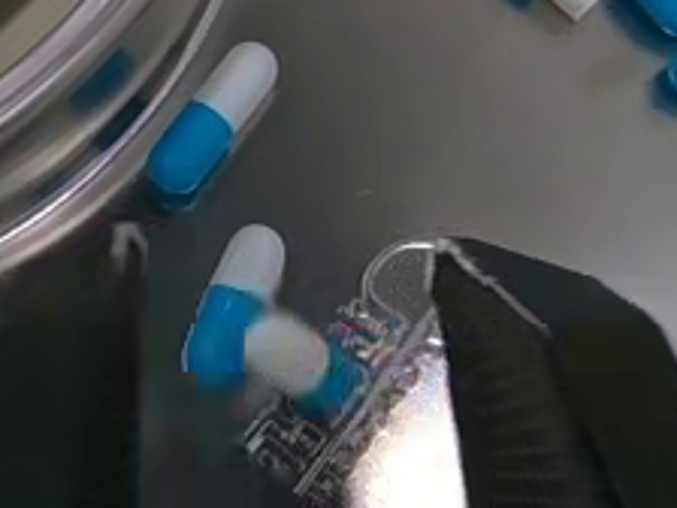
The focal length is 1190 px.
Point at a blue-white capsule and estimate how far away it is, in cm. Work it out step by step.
Location: (246, 276)
Edges: (204, 386), (265, 228)
Apparent size = √((265 − 204)² + (386 − 228)²) = 169 px
Real size ≈ 2.1 cm
Depth = focal length × real size / apparent size = 1190 × 2.1 / 169 = 14.8 cm
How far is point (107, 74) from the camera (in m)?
0.14
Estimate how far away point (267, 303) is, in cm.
14.6
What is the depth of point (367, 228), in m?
0.15
